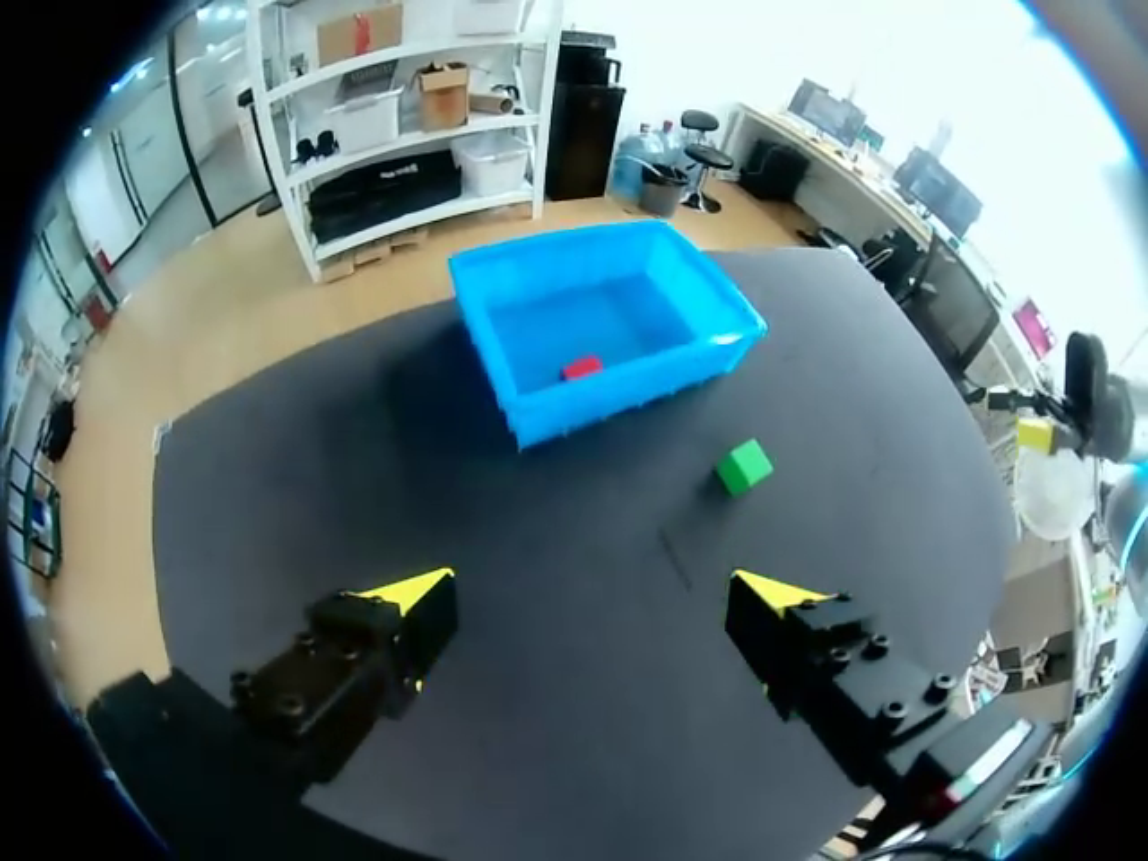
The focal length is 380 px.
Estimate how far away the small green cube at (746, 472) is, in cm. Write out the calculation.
True span ≈ 3.3 cm
Opposite edges: (731, 449), (755, 486)
Apparent span = √((755 - 731)² + (486 - 449)²) = 44 px
Depth = focal length × true span / apparent span = 380 × 3.3 / 44 = 28.5 cm
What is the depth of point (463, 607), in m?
0.225
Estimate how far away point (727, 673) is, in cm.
22.2
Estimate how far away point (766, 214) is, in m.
2.093
